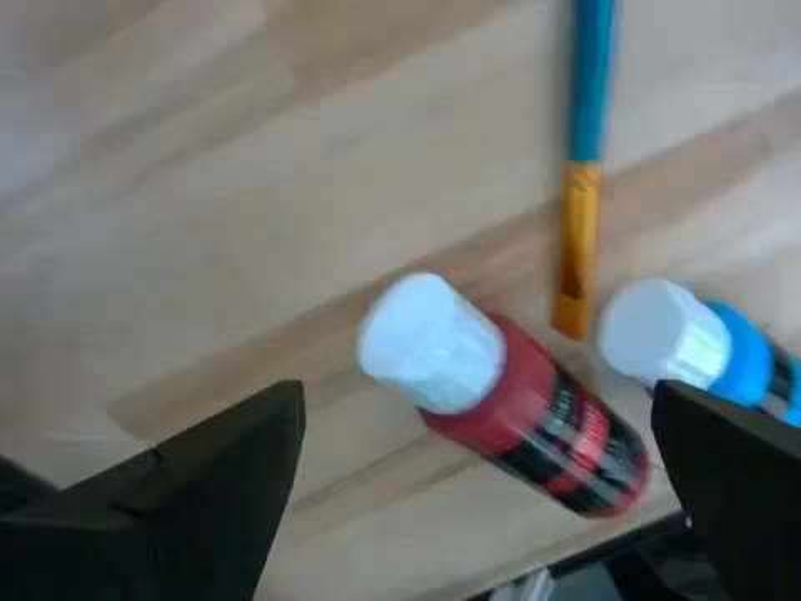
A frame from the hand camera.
Suppose the planner mirrors the frame horizontally. Which side, right or left, holds the blue bottle at pixel [673, 336]? Return JSON. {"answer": "left"}
Copying the photo's arrangement of the white cap at pixel [433, 343] and the blue bottle at pixel [673, 336] onto a shelf, which side would the blue bottle at pixel [673, 336] occupy, right or left? Return JSON. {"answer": "right"}
